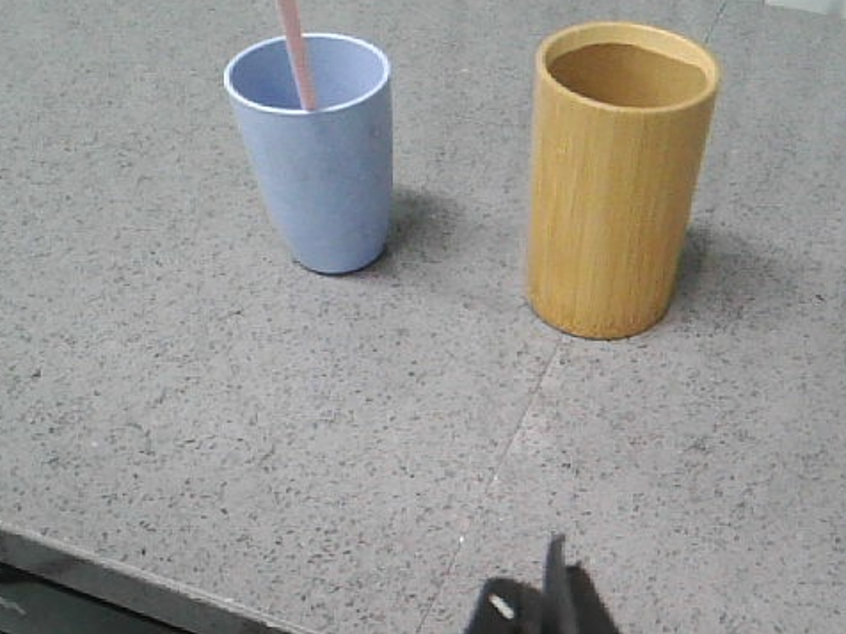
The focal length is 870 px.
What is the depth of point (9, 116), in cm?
58.6
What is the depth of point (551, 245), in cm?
42.6
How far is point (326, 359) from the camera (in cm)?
44.3
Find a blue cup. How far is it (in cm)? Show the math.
Location: (324, 160)
Opposite edges: (249, 155), (392, 151)
Span in pixels = √((392 − 249)² + (155 − 151)²) = 143 px
True span ≈ 6.9 cm
Distance from the camera = focal length × true span / span in pixels = 870 × 6.9 / 143 = 42.0 cm
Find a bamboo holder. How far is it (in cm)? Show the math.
Location: (624, 89)
Opposite edges: (532, 177), (694, 184)
Span in pixels = √((694 − 532)² + (184 − 177)²) = 162 px
True span ≈ 7.5 cm
Distance from the camera = focal length × true span / span in pixels = 870 × 7.5 / 162 = 40.3 cm
